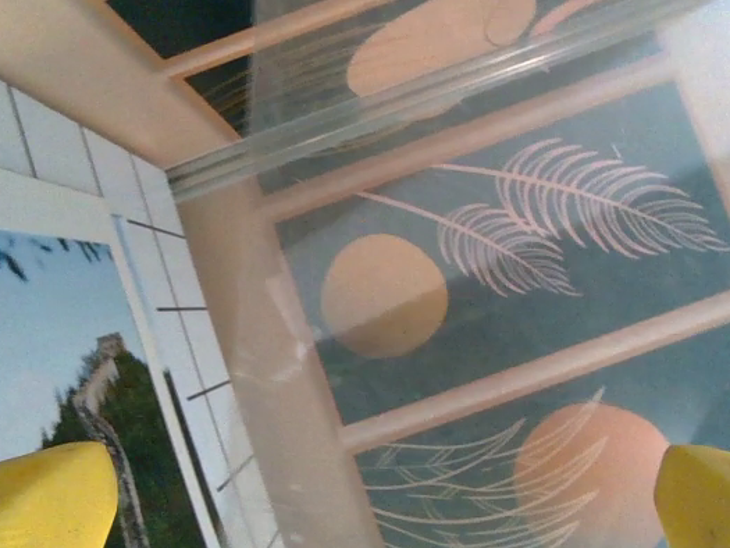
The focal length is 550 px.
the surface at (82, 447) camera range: 0.09m
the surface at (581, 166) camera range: 0.77m
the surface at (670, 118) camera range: 0.76m
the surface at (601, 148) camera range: 0.77m
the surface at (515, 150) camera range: 0.79m
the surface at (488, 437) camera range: 0.77m
